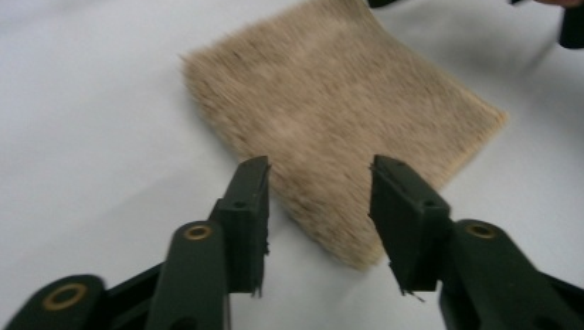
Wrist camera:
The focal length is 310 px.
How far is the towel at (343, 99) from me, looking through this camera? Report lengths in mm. From where the picture was taken, the towel at (343, 99) is about 164 mm away.
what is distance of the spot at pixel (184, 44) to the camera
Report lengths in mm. In camera coordinates, the spot at pixel (184, 44) has a depth of 176 mm.
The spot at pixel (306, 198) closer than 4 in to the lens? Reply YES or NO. NO
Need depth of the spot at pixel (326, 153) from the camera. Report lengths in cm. From the viewpoint of this photo, the spot at pixel (326, 153) is 14.8 cm away.
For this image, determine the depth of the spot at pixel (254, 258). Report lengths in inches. The depth of the spot at pixel (254, 258) is 2.9 in.
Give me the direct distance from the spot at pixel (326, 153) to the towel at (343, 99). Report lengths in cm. The distance of the spot at pixel (326, 153) from the towel at (343, 99) is about 3.5 cm.
